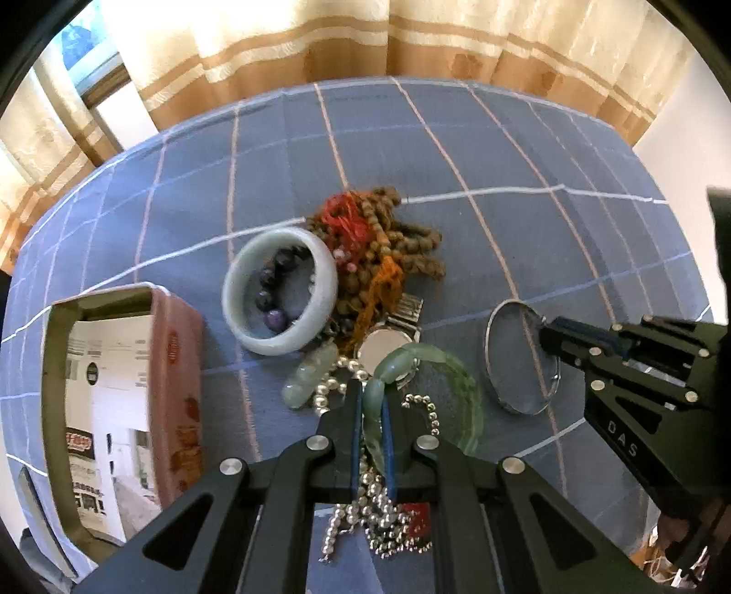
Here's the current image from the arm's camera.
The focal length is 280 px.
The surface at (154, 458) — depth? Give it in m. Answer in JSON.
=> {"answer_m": 0.088}
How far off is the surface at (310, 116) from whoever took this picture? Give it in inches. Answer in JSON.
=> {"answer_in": 8.5}
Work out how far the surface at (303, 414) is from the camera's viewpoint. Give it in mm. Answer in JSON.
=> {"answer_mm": 143}
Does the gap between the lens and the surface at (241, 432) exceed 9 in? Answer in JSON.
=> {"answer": false}
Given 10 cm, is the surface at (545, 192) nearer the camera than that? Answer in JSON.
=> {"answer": false}
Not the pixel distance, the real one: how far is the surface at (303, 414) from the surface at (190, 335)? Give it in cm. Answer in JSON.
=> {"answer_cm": 7.9}
